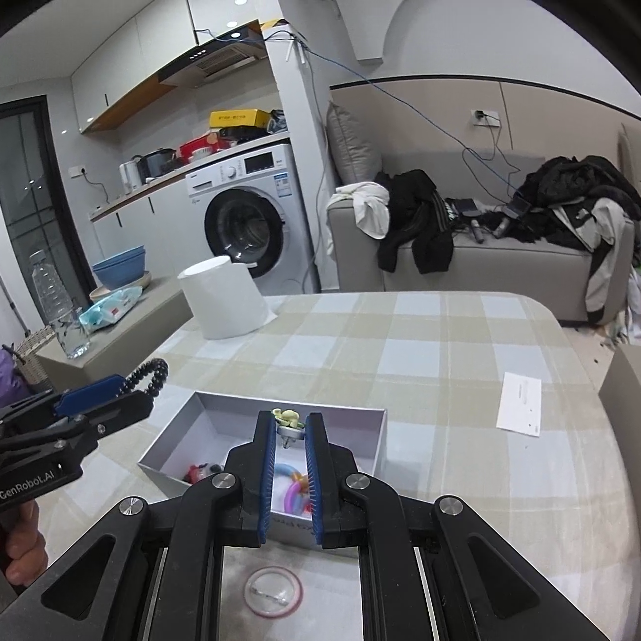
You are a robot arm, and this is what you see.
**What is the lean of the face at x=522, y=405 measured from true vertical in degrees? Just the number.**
90

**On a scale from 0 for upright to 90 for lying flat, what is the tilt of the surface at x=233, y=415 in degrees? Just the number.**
1

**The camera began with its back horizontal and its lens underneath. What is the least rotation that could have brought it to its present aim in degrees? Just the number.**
62

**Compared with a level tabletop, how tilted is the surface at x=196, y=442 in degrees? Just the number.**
87

